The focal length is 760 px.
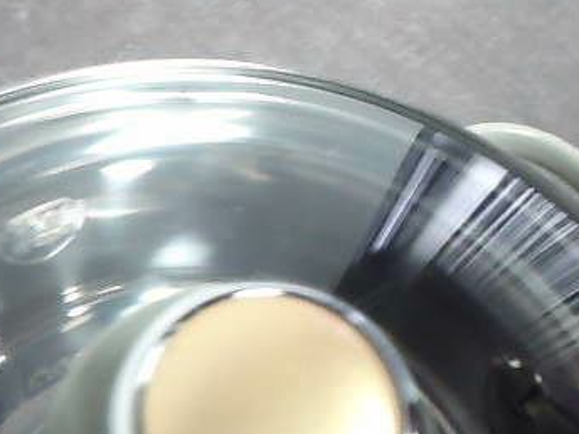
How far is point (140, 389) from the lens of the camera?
11.6 cm

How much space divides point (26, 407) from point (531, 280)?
0.15 m

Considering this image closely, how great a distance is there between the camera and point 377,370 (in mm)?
125

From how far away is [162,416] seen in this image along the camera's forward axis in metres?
0.11

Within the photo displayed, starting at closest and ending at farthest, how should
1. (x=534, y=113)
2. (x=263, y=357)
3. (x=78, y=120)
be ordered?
(x=263, y=357) < (x=78, y=120) < (x=534, y=113)

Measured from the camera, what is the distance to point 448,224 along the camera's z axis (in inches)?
9.08

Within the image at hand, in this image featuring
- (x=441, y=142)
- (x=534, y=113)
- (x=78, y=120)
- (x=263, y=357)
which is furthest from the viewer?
(x=534, y=113)

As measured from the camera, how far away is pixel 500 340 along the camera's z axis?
0.745 feet

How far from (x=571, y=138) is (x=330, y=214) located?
0.24 metres

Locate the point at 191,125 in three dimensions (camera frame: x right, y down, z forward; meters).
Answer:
(-0.029, -0.027, 0.225)

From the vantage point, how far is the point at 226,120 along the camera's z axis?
0.745 ft

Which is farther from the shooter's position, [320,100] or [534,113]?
[534,113]

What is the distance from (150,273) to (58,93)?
0.198 feet

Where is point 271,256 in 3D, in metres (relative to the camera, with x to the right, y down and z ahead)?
(-0.005, 0.012, 0.236)

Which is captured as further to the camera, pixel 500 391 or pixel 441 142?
pixel 441 142

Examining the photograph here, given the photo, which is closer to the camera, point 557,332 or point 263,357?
point 263,357

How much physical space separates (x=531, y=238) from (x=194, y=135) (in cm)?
10.2

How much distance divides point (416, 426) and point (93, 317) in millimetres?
133

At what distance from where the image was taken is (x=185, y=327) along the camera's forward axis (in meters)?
0.12

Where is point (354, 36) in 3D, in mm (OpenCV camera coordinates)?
(37, -103, 442)

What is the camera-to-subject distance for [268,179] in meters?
0.23

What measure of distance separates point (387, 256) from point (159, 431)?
5.27 inches

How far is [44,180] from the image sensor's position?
209 mm
